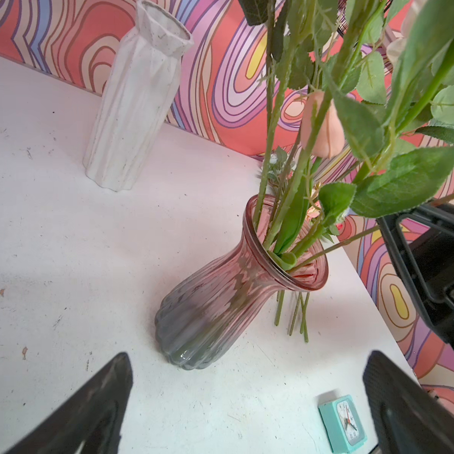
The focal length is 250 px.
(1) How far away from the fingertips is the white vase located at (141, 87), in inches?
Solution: 12.9 in
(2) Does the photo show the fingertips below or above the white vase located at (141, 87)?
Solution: below
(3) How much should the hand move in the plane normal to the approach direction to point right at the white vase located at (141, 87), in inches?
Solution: left: 5.0 in, up: 3.4 in
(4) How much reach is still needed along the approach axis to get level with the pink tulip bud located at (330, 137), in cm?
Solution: 13.7 cm
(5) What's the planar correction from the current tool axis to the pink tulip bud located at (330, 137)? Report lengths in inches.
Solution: right: 2.5 in, up: 2.2 in
